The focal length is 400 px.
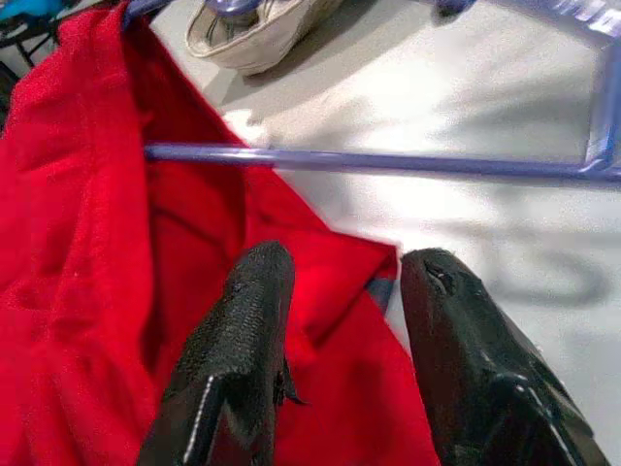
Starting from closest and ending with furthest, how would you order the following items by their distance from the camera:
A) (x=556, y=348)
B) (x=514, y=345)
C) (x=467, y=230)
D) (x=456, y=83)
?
(x=514, y=345) < (x=556, y=348) < (x=467, y=230) < (x=456, y=83)

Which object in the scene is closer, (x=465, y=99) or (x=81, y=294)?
(x=81, y=294)

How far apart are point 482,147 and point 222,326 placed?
187 millimetres

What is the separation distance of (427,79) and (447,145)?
6.9 cm

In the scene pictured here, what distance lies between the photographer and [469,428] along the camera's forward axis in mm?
63

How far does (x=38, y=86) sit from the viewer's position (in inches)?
6.97

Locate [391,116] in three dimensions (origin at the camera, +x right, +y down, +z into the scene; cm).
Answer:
(4.7, -7.8, 25.7)

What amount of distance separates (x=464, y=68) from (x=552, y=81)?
0.06 m

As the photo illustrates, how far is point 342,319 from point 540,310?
0.265 ft

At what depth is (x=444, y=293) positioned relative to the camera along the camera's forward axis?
7.4 cm

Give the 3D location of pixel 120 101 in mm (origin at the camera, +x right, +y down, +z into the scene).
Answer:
(-85, -58, 168)

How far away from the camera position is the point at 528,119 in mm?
206

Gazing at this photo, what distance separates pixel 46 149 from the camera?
17.1 centimetres

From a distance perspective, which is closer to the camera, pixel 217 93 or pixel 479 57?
pixel 479 57

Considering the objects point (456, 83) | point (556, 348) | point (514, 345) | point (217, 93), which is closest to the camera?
point (514, 345)

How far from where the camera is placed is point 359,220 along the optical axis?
0.703ft

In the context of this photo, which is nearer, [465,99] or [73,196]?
[73,196]

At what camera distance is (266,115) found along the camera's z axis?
0.32 m

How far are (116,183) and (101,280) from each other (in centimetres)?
4.0

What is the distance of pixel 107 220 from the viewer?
0.16 metres

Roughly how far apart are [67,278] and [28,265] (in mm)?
28

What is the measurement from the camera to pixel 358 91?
28.8 centimetres

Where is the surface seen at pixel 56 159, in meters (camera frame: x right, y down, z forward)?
(-0.114, -0.033, 0.169)
